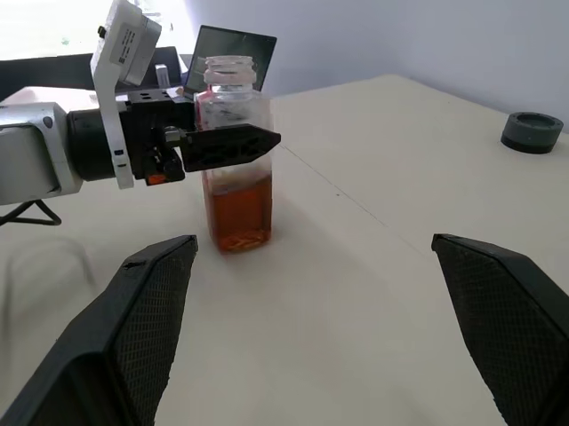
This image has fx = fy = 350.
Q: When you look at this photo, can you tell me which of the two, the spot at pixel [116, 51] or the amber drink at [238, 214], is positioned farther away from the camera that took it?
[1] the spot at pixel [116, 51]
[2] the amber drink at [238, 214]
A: 2
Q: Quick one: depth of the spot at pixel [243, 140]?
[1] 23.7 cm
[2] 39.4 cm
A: 1
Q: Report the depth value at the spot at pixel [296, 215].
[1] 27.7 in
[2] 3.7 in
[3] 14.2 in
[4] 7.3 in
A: 3
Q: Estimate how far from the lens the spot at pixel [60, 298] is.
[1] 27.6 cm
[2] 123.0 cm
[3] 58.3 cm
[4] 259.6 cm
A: 1
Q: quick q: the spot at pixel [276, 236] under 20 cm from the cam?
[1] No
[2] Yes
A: 1
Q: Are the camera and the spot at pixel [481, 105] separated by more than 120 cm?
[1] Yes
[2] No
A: 2
